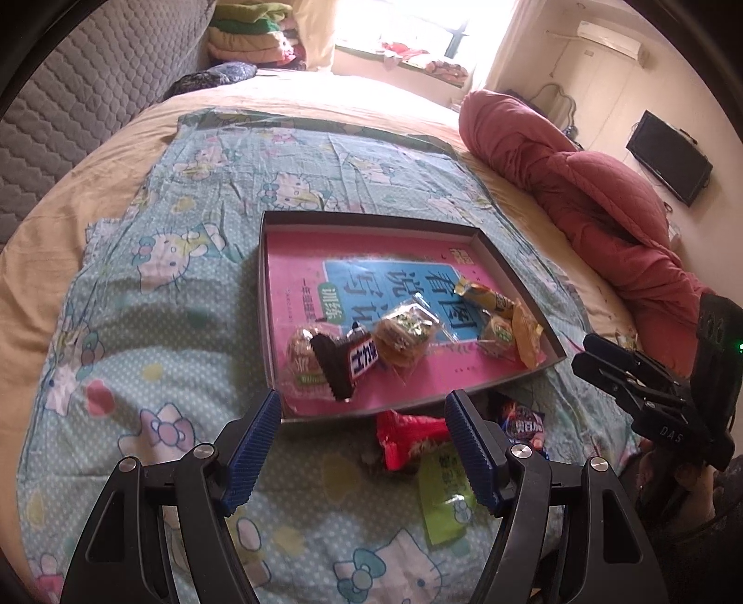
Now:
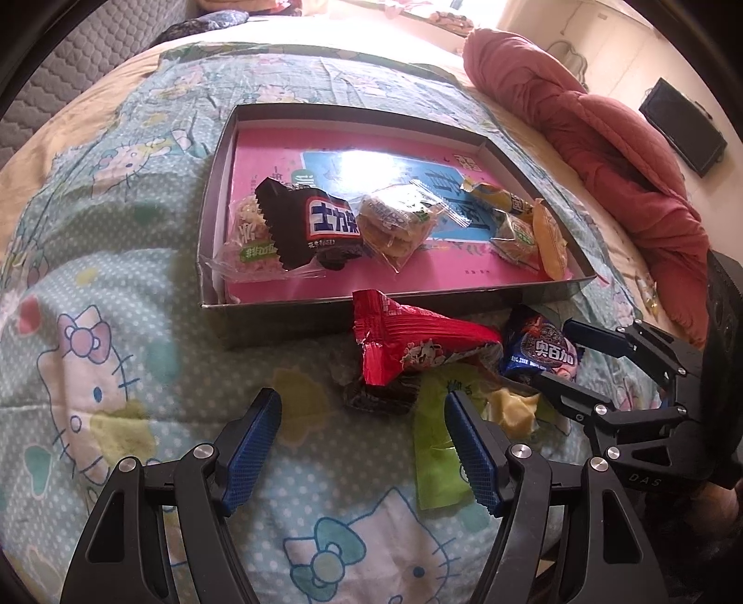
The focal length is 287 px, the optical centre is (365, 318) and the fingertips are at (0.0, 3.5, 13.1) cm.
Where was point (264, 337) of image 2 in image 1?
[314, 432]
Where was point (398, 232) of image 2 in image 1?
[405, 352]
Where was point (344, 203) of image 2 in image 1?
[367, 336]
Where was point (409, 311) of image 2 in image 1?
[412, 422]
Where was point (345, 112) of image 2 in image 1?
[358, 218]
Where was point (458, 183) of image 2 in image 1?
[452, 283]
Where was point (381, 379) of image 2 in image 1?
[395, 465]
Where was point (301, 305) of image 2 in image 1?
[342, 417]
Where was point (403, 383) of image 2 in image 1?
[410, 463]
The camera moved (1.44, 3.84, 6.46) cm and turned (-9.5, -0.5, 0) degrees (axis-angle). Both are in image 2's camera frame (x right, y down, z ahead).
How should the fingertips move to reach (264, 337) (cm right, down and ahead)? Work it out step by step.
In image 1: (314, 432)
Lens distortion: small
Without the rotation = (314, 432) rotated by (9.5, 0.5, 0) degrees = (319, 380)
Parallax in x = 319 - 264 = 55 px
Pixels from centre = 319 - 365 = -46 px
Depth = (focal length * move right - pixels from centre * move ahead) / parallax = (287 * 1.44 - (-46) * 6.46) / 55 = (413.28 - (-297.16)) / 55 = 710.44 / 55 = 12.9 cm
Right of the camera ≈ -4.8 cm
Down from the camera ≈ 0.9 cm
From the fingertips = (right, down, depth) - fingertips = (-4.8, 0.9, 12.9) - (0.0, 3.5, 13.1) = (-4.8, -2.6, -0.2) cm
Would the fingertips close on that exact spot? no
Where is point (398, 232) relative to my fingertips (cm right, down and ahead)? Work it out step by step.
In image 1: (405, 352)
Lens distortion: small
Without the rotation = (405, 352) rotated by (9.5, 0.5, 0) degrees = (407, 304)
Parallax in y = 304 - 232 = 72 px
Pixels from centre = 304 - 318 = -14 px
Depth = (focal length * move down - pixels from centre * move ahead) / parallax = (287 * 3.84 - (-14) * 6.46) / 72 = (1102.08 - (-90.44)) / 72 = 1192.52 / 72 = 16.6 cm
Right of the camera ≈ 1.9 cm
Down from the camera ≈ -5.1 cm
From the fingertips = (right, down, depth) - fingertips = (1.9, -5.1, 16.6) - (0.0, 3.5, 13.1) = (1.9, -8.6, 3.5) cm
Would the fingertips close on that exact spot? no
